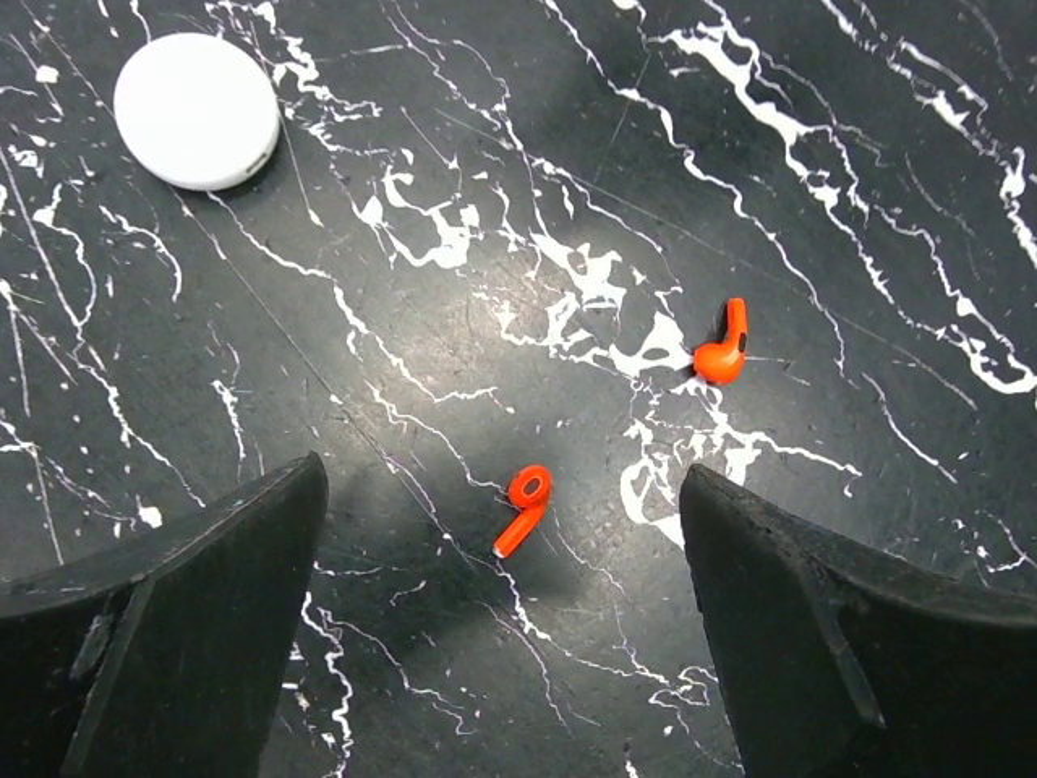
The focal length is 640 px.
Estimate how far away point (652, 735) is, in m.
0.216
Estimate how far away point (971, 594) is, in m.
0.072
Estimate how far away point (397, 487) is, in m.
0.214
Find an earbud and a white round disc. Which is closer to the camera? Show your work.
Earbud: pixel (718, 363), depth ≈ 21.9 cm
White round disc: pixel (196, 104), depth ≈ 19.8 cm
Comparison: 19.8 < 21.9
Answer: white round disc
